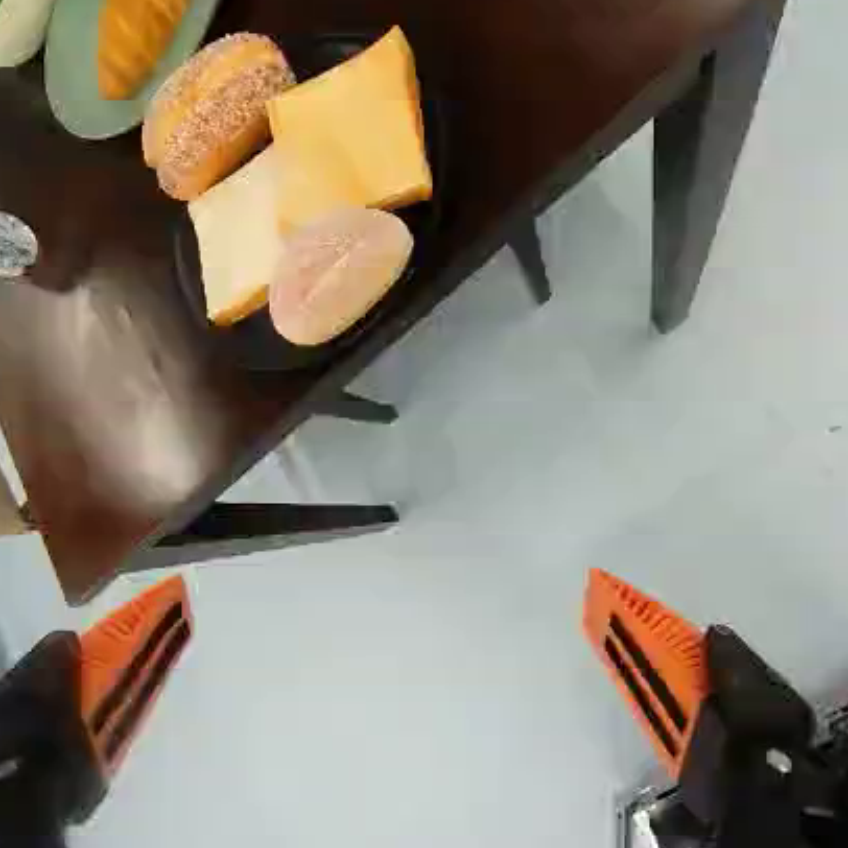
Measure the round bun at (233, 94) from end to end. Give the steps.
True size ≈ 12.9 cm
Edge pixels: (152, 166), (281, 53)
Size in the image = √((281 - 152)² + (166 - 53)²) = 171 px
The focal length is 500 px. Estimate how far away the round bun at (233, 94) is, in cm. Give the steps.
Depth = focal length · true size / size in the image = 500 · 12.9 / 171 = 37.7 cm
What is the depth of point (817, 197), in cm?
87.1
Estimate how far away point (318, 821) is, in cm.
124.1
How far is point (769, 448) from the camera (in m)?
0.898
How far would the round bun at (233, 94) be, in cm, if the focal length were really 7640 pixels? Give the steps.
Depth = focal length · true size / size in the image = 7640 · 12.9 / 171 = 576.4 cm
